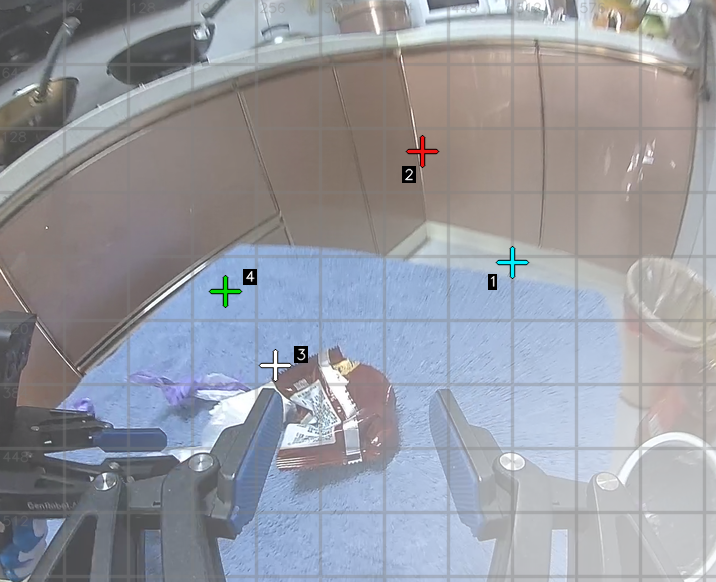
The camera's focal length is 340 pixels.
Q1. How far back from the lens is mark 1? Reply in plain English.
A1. From where the picture was taken, mark 1 is about 109.0 cm away.

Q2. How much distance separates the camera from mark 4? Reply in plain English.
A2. Relative to the camera, mark 4 sits at a depth of 45.4 cm.

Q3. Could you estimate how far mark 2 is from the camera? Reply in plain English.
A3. Looking through the camera, mark 2 is about 107.2 cm away.

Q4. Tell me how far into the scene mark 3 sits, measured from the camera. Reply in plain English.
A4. From where the picture was taken, mark 3 is about 32.3 cm away.

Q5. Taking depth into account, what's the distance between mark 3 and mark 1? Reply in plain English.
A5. Between mark 3 and mark 1, the distance is 99.9 cm.

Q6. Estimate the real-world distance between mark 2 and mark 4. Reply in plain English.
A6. The estimated distance from mark 4 to mark 2 is 87.4 cm.

